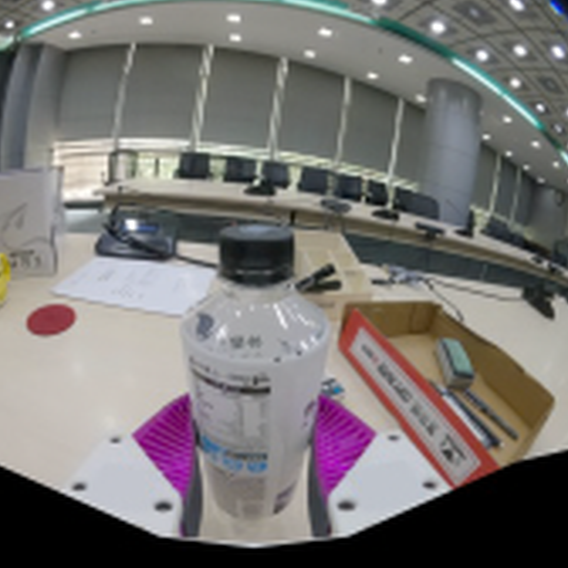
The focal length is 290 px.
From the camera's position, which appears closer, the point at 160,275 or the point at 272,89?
the point at 160,275

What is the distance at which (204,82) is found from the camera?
415.2 cm

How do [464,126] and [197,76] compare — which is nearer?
[464,126]

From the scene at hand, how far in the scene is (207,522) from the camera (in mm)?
170

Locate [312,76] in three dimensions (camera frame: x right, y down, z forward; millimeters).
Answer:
(654, -3960, 4608)

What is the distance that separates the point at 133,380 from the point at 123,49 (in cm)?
588.0

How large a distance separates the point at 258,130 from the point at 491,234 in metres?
4.257

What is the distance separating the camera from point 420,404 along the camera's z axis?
0.290 m

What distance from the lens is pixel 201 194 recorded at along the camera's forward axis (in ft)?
5.651

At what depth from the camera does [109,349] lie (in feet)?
1.113

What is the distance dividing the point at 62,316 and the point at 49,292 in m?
0.104

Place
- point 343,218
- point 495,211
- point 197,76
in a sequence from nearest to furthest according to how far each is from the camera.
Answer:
point 343,218 → point 197,76 → point 495,211

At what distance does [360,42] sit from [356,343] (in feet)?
14.885

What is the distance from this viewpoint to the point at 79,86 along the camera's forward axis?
10.995 ft

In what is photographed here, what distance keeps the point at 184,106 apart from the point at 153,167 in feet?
4.010

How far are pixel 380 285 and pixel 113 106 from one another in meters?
5.386

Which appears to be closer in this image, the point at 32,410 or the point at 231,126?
the point at 32,410

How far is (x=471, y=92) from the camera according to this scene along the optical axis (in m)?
3.175

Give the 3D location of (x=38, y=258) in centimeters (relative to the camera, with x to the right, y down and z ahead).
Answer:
(-49.2, -5.0, 44.2)

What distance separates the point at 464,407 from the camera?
0.332 meters

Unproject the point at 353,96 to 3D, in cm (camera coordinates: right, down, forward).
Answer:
(149.4, -375.3, 496.7)

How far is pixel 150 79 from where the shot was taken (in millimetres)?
3821

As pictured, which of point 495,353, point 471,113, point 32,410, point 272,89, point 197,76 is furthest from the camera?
point 272,89
